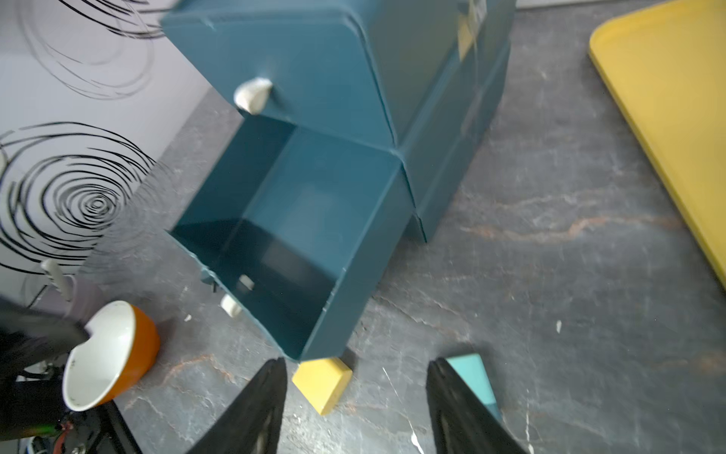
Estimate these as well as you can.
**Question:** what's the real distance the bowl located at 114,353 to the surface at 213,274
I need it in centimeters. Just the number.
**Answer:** 32.3

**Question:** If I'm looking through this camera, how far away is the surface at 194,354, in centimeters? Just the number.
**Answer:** 33.6

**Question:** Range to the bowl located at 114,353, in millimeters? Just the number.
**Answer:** 357

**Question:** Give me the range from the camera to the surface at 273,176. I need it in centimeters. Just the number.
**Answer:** 29.5

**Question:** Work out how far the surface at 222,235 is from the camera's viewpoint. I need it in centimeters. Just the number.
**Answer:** 27.9

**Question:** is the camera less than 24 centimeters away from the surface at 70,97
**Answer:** no

